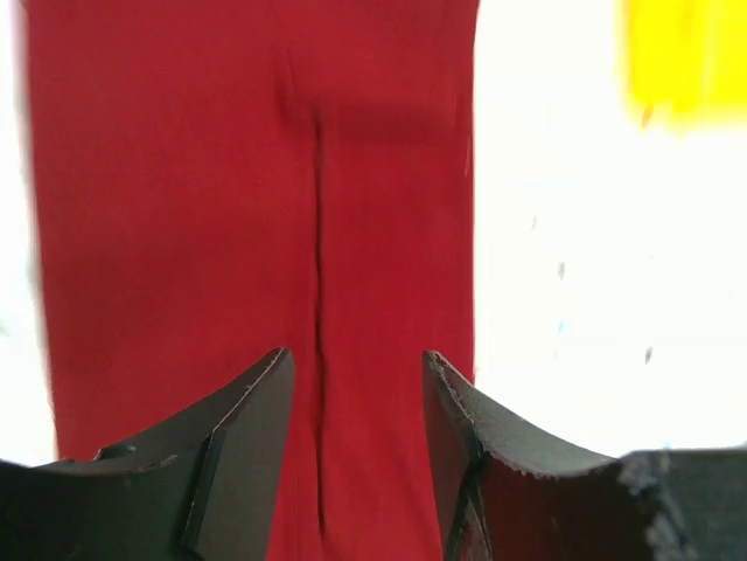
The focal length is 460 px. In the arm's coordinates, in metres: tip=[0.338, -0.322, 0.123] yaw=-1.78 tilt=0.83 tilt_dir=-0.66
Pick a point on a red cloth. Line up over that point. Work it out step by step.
Red cloth: pixel (252, 164)
Spot straight below the gripper: (273, 307)
Offset right in the picture ≈ -0.009 m
Offset up in the picture ≈ 0.076 m
Picture right, in the arm's axes = (cos(yaw), sin(yaw)) = (cos(-1.78), sin(-1.78)) = (-0.208, -0.978)
Picture up, in the arm's axes = (-sin(yaw), cos(yaw)) = (0.978, -0.208)
Move = offset right × picture right + offset up × picture up = -0.009 × (-0.208, -0.978) + 0.076 × (0.978, -0.208) = (0.076, -0.007) m
New position = tip + move = (0.338, -0.322) + (0.076, -0.007) = (0.414, -0.329) m
Length of the move = √(0.076² + (-0.007)²) = 0.076 m
Lined up already (within 0.02 m)? 0.076 ≥ 0.02, so no
